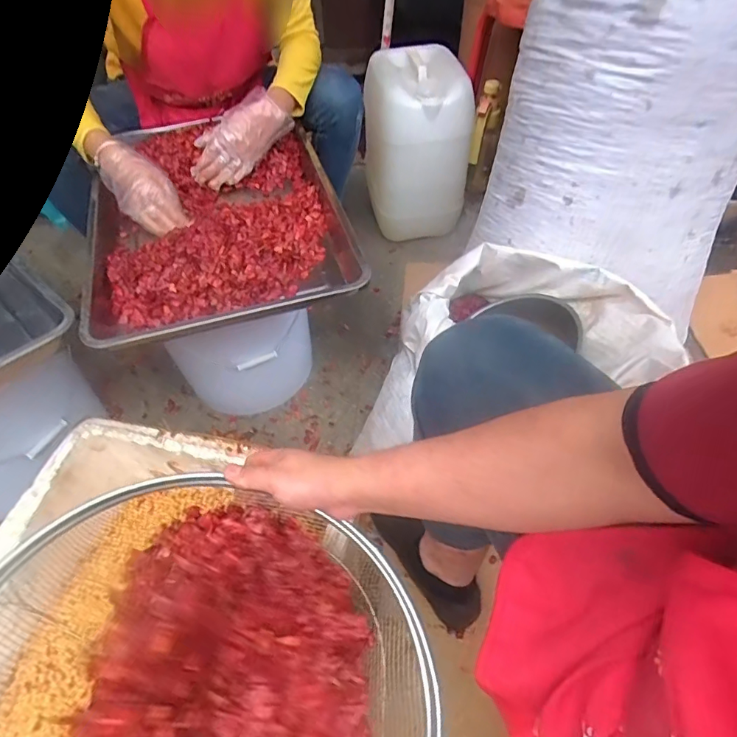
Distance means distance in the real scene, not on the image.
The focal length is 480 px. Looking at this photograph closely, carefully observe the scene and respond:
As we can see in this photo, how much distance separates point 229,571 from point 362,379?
708mm

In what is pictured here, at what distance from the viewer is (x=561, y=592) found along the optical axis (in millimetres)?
417

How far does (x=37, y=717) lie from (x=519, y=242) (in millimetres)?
1074

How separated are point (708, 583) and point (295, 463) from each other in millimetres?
313

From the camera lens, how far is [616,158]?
2.897ft

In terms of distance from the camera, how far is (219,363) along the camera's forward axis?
887mm

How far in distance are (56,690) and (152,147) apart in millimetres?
859

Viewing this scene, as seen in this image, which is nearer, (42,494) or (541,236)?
(42,494)

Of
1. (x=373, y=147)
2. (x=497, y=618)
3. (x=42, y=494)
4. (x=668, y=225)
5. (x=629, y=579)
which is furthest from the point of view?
(x=373, y=147)

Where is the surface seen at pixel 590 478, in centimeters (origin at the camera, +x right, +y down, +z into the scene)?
(16.5, 8.2, 35.9)

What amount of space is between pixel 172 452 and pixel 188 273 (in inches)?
10.04

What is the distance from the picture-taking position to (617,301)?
867 mm

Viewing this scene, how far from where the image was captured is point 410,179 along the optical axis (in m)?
1.208

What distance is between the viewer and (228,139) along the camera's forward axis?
82.1 cm

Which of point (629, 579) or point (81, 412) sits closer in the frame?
point (629, 579)

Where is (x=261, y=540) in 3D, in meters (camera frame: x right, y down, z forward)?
(-0.104, 0.168, 0.471)

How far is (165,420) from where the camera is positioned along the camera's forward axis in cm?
104.2

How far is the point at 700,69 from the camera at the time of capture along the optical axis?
79.4cm

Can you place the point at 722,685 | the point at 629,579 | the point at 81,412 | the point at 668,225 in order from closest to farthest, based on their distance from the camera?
the point at 722,685
the point at 629,579
the point at 81,412
the point at 668,225

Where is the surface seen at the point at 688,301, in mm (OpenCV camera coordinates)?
(733, -153, 1106)

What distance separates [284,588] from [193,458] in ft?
0.974

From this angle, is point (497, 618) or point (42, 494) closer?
point (497, 618)

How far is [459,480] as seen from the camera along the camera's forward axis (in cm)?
39.8
